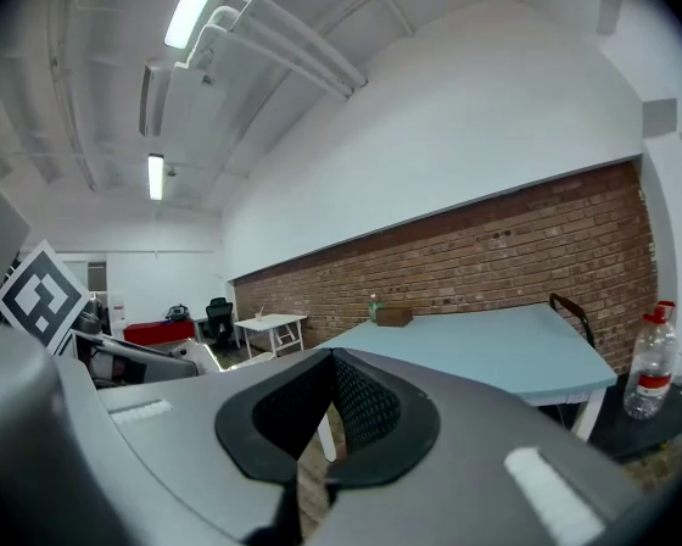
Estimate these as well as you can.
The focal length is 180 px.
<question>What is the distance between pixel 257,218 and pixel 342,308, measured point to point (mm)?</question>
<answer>1822 mm</answer>
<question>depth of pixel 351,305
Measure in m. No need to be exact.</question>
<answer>1.65 m</answer>
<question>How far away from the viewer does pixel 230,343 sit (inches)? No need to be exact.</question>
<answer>135 in</answer>
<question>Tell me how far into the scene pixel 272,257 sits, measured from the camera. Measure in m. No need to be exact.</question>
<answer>2.23 m</answer>
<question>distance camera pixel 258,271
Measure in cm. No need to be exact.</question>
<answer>280 cm</answer>
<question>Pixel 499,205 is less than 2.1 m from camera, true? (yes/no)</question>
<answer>yes</answer>
